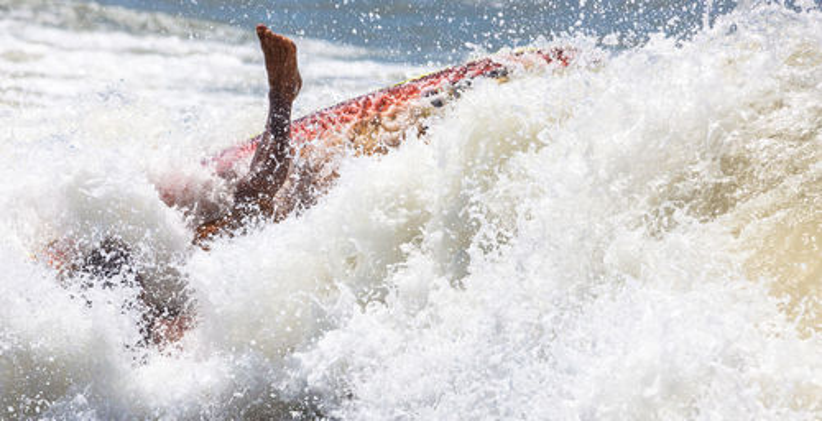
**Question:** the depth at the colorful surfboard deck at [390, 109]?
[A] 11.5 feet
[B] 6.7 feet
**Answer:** [A] 11.5 feet

